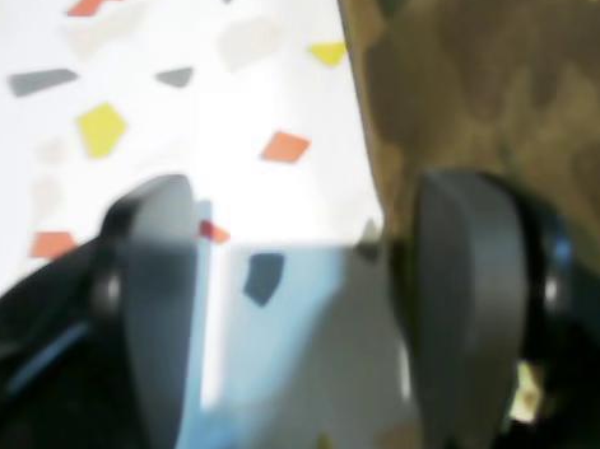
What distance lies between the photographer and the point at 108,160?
0.546 ft

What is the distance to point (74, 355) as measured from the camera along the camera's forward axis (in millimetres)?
83

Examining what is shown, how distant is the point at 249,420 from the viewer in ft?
0.453

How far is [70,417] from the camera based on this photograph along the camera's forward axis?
8.4 centimetres

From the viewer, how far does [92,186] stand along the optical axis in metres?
0.166

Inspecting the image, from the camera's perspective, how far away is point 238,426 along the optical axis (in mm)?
138

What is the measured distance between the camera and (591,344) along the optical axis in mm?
76

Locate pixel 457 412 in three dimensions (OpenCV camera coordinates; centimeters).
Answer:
(2.0, 2.4, 8.7)

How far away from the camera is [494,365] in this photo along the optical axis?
0.270ft

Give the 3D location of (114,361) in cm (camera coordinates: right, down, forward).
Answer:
(-2.3, 1.7, 8.7)

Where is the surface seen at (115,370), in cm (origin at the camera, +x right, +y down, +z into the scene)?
(-2.3, 1.9, 8.8)

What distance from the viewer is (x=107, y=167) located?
166mm
